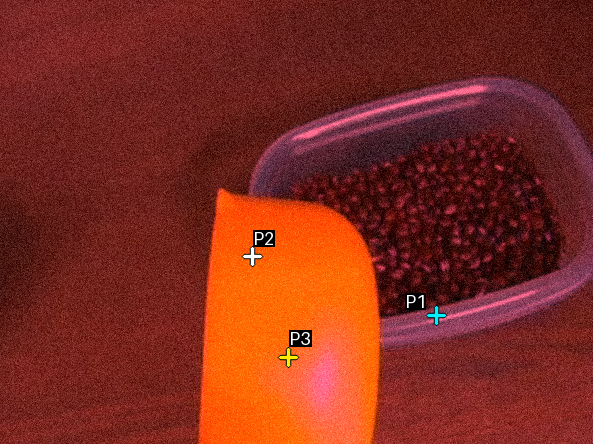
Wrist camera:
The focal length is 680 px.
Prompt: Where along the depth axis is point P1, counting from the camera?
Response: 305mm

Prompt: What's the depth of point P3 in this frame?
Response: 98mm

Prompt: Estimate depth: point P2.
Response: 104mm

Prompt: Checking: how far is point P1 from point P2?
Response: 215mm

